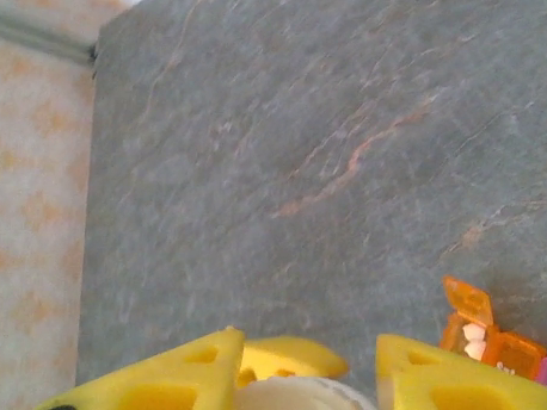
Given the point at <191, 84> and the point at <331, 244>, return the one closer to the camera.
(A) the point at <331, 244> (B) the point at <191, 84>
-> A
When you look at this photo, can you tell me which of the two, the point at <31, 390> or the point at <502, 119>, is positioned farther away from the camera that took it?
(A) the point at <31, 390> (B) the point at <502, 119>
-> A
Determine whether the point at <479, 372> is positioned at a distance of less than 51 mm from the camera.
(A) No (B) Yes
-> A
